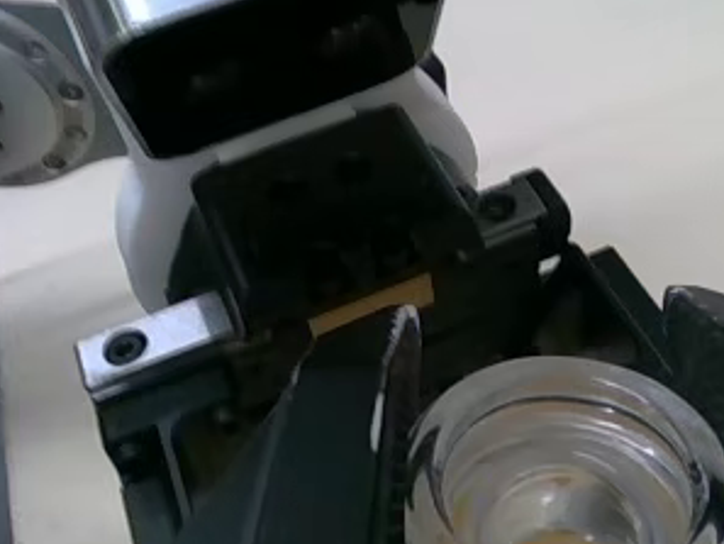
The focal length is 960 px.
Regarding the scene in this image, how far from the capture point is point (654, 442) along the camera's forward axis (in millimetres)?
83

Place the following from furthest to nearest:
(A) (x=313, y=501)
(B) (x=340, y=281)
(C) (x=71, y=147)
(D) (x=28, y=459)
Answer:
1. (D) (x=28, y=459)
2. (C) (x=71, y=147)
3. (B) (x=340, y=281)
4. (A) (x=313, y=501)

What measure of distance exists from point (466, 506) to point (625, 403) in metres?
0.017

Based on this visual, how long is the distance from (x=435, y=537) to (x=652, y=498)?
0.063 feet

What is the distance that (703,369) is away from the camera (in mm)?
86

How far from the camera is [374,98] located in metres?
0.137

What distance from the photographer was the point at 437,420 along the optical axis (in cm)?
8.8

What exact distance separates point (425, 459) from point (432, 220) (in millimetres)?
52

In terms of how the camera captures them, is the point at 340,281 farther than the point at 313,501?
Yes

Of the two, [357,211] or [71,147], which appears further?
[71,147]

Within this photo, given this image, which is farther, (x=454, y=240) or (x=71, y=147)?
(x=71, y=147)

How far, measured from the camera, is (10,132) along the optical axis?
0.210m

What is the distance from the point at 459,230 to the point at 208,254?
0.036 m

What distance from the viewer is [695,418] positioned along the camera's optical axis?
3.23 inches

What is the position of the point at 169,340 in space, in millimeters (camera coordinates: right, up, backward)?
(-26, -9, -132)

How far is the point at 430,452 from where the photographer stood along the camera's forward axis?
8.5 cm

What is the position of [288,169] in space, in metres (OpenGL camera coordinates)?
(-0.010, 0.014, -0.134)

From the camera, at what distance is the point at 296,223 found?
13.1 cm

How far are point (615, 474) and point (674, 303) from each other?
0.075 feet

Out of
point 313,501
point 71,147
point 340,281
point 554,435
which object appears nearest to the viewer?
point 313,501

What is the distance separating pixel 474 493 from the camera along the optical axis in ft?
0.283

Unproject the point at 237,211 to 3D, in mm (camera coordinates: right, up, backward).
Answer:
(-17, 8, -132)

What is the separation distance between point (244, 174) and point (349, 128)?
0.016 meters
